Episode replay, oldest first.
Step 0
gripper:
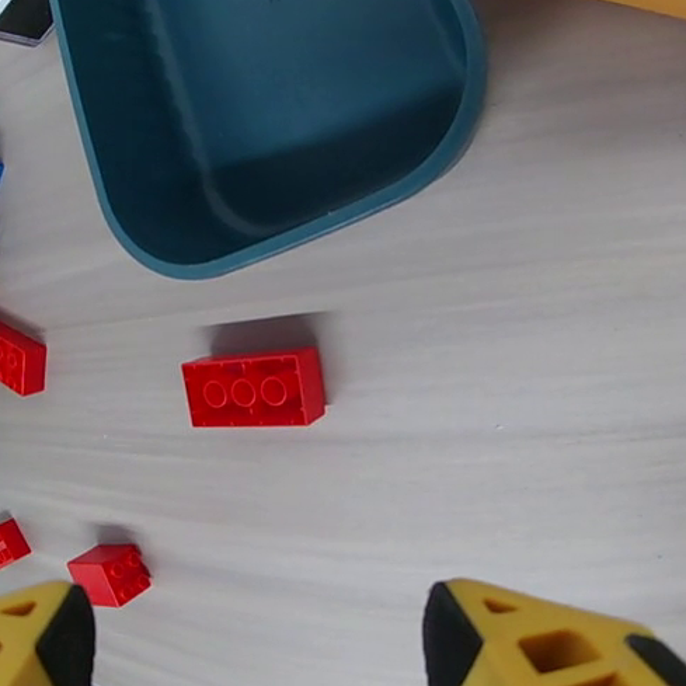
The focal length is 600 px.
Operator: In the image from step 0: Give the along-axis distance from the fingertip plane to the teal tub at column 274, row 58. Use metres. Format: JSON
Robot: {"estimate_m": 0.223}
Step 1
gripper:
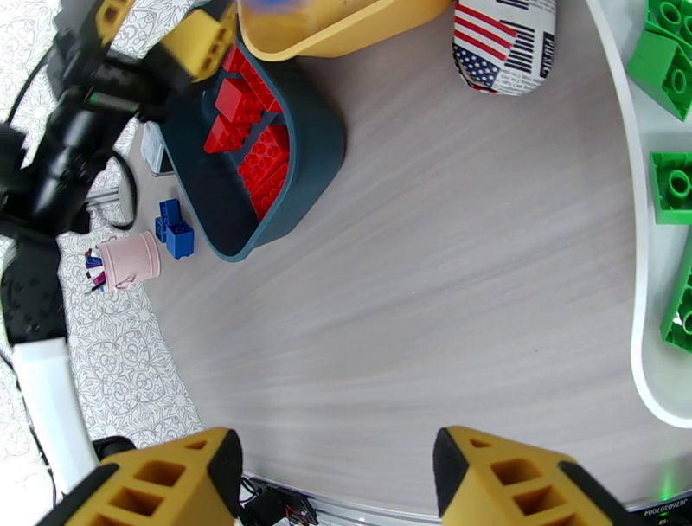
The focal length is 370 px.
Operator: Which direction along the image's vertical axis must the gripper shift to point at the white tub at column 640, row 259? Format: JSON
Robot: {"estimate": "up"}
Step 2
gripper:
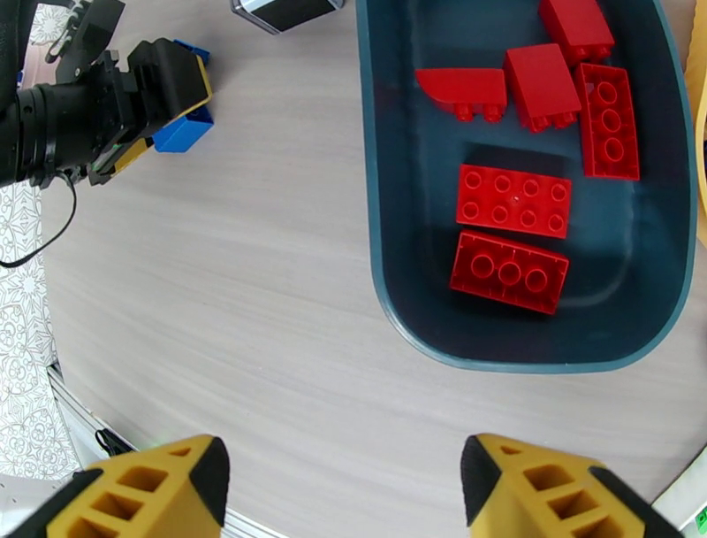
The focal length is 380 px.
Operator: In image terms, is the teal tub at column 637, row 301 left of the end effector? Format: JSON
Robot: {"estimate": false}
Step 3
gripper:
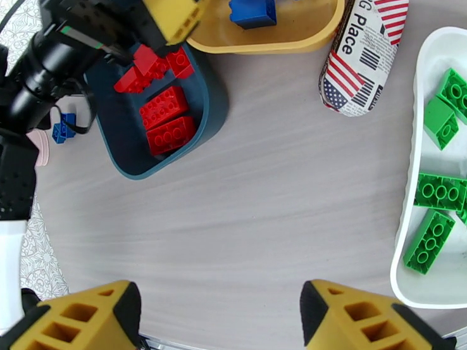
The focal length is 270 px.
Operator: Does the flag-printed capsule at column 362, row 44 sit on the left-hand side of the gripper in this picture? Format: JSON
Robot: {"estimate": false}
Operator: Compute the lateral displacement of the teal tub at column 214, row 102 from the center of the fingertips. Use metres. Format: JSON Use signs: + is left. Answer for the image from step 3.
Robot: {"left_m": 0.012}
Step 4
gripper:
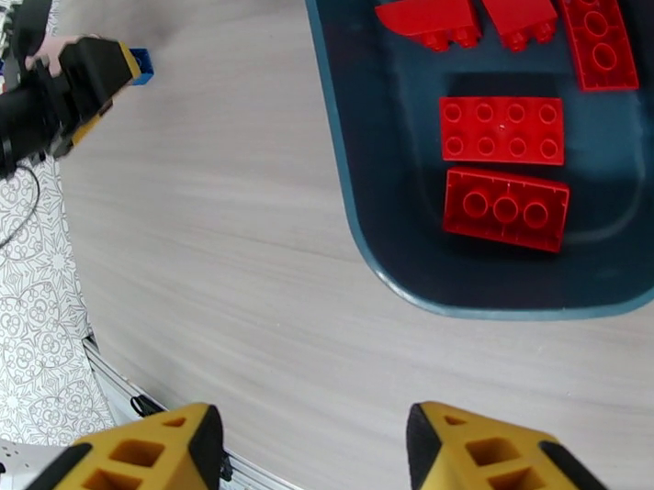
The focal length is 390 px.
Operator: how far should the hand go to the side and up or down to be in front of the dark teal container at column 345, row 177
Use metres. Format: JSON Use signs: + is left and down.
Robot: {"left_m": -0.009, "down_m": -0.030}
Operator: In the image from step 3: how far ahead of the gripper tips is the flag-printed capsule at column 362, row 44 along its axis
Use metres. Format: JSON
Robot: {"estimate_m": 0.159}
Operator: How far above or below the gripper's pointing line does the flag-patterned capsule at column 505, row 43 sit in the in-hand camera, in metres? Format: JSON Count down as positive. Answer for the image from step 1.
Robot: {"down_m": -0.120}
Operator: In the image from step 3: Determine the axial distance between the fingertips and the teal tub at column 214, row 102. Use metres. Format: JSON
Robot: {"estimate_m": 0.189}
